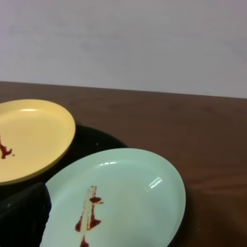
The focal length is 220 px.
gripper has to go left to reach the yellow plate seen at column 11, row 141? Yes or no?
Answer:
Yes
In gripper-forward terms, how far away is the yellow plate seen at column 11, row 141 from the tips? Measure in centimeters.
Answer:
24.3 centimetres
